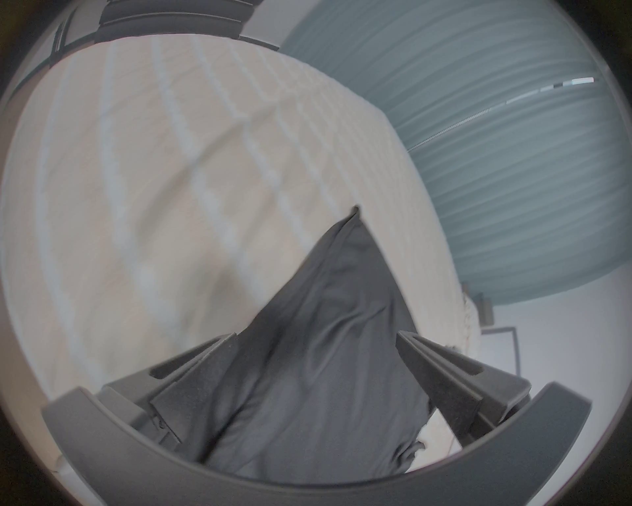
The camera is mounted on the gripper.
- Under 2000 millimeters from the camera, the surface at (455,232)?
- Yes
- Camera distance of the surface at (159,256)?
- 10 centimeters
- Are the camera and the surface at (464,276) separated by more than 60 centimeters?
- Yes
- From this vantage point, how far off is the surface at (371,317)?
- 22 centimeters
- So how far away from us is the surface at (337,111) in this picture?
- 37 centimeters
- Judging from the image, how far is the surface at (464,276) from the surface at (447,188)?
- 83 centimeters
